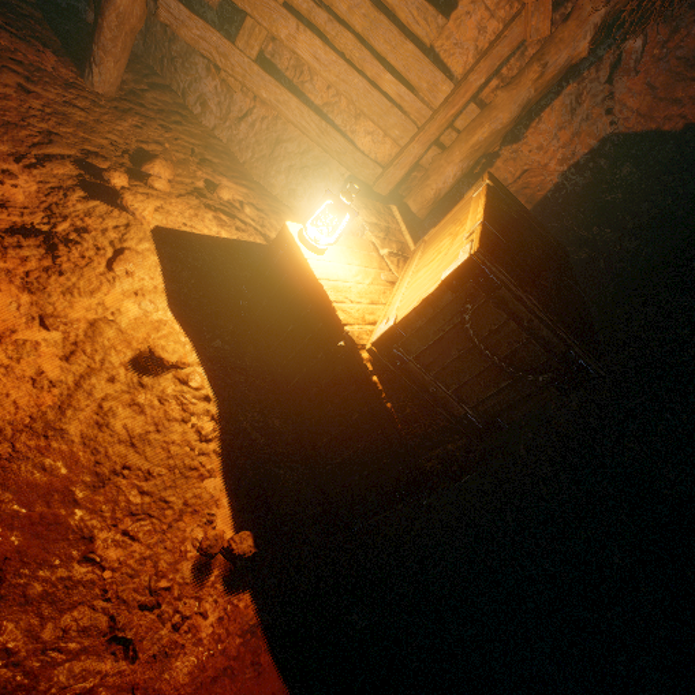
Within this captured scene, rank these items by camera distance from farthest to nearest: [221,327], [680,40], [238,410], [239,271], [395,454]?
[680,40] > [239,271] > [221,327] > [238,410] > [395,454]

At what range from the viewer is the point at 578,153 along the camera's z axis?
5.08 m

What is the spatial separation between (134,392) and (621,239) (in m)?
4.71

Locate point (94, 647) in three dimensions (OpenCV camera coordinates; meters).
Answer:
(-1.14, 1.35, 1.82)

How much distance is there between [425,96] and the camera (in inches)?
180

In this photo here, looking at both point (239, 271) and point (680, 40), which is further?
point (680, 40)

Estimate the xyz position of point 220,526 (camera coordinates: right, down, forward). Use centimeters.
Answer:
(-76, 107, 251)

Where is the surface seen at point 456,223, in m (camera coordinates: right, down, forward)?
(0.84, -0.96, 3.52)

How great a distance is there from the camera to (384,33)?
14.0ft

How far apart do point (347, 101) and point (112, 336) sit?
3.69 metres

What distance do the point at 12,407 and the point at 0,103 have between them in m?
2.86

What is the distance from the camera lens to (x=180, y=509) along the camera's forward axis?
2.45 m

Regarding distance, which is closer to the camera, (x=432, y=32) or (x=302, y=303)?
(x=302, y=303)

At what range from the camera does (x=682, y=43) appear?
181 inches

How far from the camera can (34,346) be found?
239 centimetres

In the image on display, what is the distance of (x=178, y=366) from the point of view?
9.14 ft

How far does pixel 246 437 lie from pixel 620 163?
16.2 feet

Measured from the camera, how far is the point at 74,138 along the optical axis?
3779 mm

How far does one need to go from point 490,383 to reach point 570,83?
12.7 feet

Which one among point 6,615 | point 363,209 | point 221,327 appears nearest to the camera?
point 6,615

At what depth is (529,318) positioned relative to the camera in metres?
2.38

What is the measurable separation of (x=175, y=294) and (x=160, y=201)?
997 millimetres

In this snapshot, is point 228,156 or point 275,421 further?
point 228,156
